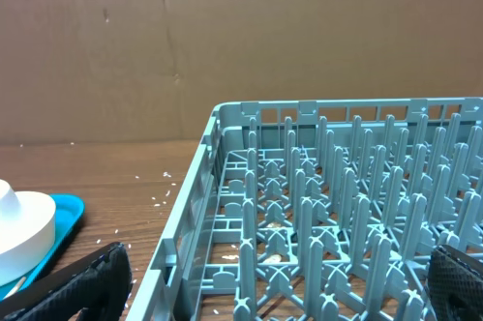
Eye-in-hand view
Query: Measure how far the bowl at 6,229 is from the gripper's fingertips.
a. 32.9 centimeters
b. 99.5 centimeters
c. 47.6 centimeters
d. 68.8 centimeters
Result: a. 32.9 centimeters
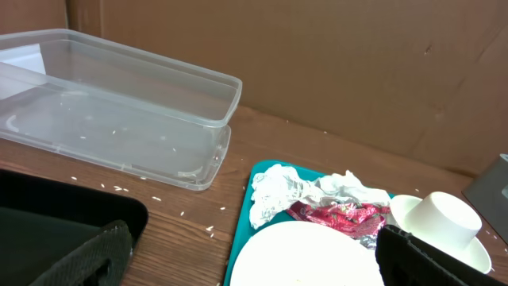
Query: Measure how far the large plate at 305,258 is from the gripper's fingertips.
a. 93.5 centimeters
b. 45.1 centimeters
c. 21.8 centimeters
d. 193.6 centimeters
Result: c. 21.8 centimeters
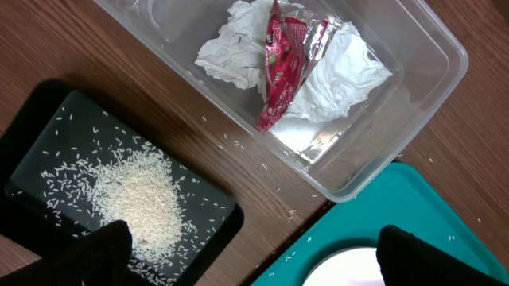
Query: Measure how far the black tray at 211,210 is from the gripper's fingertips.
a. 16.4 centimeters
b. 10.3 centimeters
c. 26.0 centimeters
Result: c. 26.0 centimeters
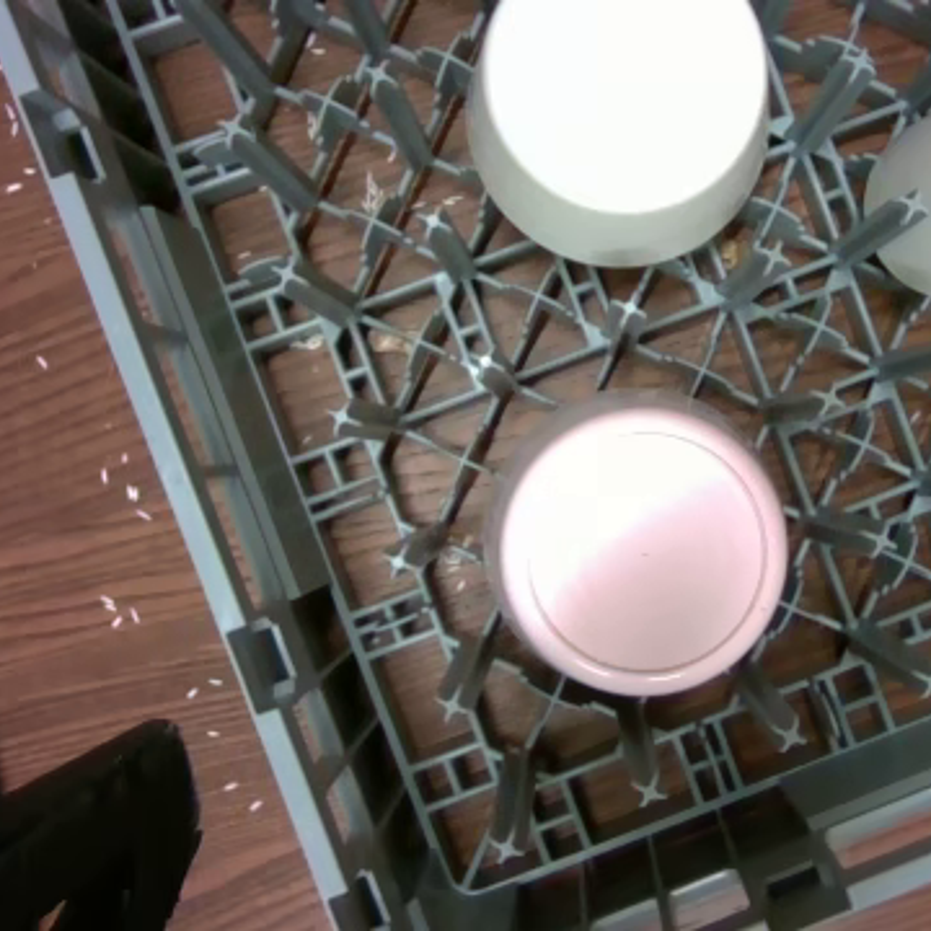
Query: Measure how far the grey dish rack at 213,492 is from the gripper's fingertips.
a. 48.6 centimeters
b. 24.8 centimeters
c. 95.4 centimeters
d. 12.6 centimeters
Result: b. 24.8 centimeters
